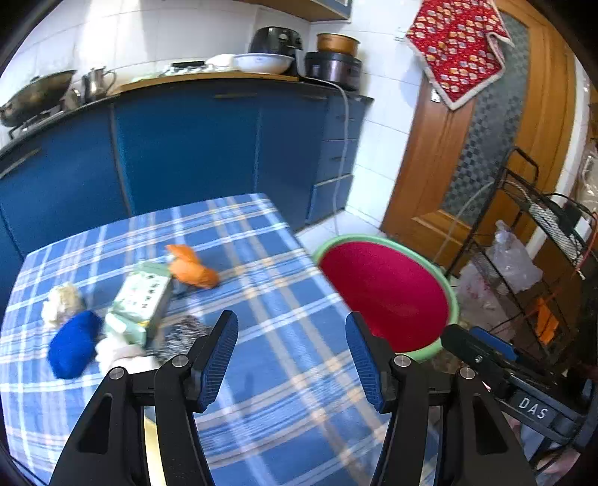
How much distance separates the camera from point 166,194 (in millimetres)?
586

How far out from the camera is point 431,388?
0.202 ft

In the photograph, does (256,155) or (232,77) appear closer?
(232,77)

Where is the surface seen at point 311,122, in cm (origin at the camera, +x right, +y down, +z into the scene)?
(7.2, -56.5, 85.8)

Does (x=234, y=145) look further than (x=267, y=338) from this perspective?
Yes

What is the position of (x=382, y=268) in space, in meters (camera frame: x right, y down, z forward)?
(0.175, 0.026, 0.432)

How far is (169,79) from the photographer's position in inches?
14.39

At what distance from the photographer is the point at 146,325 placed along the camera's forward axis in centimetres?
18.3

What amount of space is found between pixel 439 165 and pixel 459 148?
151 mm

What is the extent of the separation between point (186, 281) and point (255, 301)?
0.079 meters

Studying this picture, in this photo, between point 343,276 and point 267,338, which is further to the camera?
point 343,276

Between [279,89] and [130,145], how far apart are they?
51.9 centimetres

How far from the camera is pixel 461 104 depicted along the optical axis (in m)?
0.670

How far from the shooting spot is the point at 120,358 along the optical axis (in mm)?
142

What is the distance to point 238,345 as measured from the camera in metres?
0.209

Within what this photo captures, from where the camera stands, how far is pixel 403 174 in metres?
1.093

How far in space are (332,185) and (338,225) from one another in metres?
0.261
